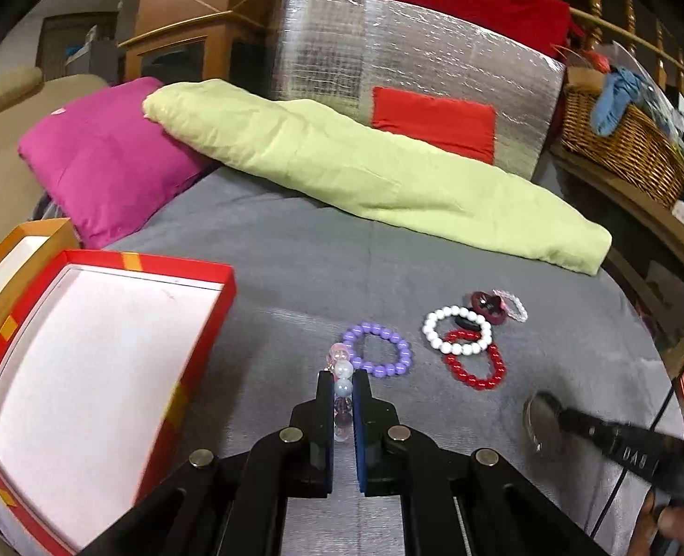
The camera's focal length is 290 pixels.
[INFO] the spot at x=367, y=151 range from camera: 15.3 inches
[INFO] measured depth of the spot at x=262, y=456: 2.3 inches
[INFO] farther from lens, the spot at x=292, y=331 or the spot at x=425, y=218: The spot at x=425, y=218
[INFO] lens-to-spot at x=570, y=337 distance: 10.7 inches
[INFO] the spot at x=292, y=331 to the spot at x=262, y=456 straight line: 6.8 inches
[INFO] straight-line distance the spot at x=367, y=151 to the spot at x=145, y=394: 15.5 inches
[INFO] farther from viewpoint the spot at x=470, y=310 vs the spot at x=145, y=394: The spot at x=470, y=310
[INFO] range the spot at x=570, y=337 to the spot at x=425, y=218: 10.6 inches
